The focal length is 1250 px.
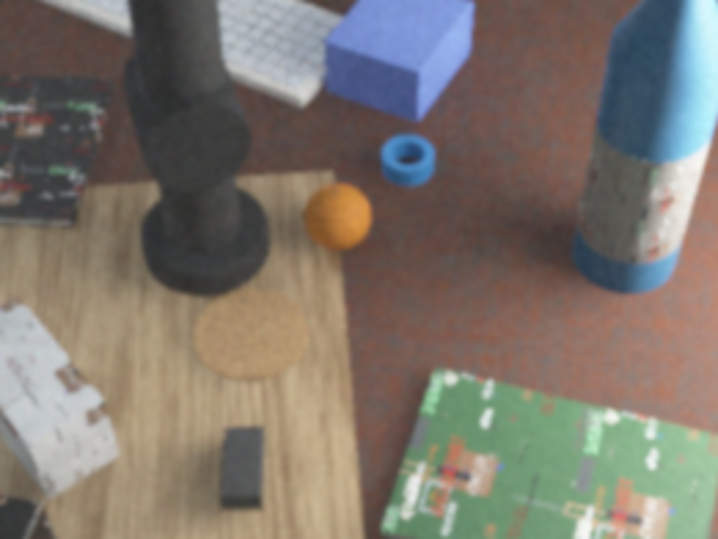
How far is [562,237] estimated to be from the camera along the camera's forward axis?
1.130 m

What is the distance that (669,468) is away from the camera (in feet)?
3.138

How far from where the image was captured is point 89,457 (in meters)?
0.955

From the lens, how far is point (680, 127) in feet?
3.094

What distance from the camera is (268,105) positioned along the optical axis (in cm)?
125.2

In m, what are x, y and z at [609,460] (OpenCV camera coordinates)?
(0.191, 0.146, 0.962)

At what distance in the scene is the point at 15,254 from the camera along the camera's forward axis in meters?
1.124

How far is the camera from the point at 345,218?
3.555ft

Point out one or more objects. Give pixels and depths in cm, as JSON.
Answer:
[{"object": "coaster", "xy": [251, 334], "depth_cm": 105.5}, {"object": "bottle", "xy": [653, 127], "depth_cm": 94.4}]

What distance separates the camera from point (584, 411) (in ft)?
3.255
